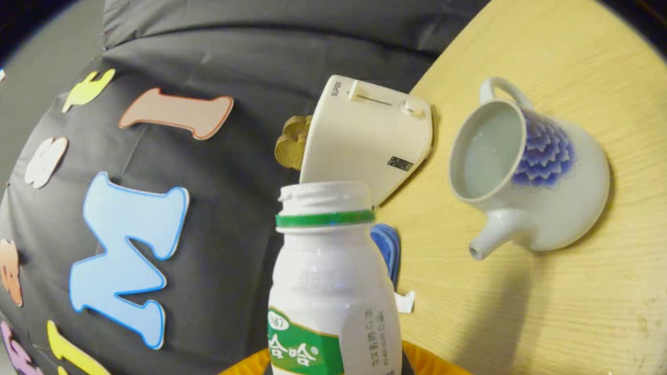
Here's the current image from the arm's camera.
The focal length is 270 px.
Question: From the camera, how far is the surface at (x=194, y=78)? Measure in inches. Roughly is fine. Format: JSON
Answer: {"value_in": 24}

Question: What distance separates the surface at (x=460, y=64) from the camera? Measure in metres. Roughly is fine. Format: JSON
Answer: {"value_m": 0.33}

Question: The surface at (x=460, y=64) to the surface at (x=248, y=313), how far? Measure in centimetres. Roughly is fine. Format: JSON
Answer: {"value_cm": 60}

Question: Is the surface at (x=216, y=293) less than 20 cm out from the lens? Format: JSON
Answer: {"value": false}

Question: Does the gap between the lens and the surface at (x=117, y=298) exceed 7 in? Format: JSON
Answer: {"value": true}

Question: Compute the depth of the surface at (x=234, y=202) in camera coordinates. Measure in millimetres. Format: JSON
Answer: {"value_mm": 497}

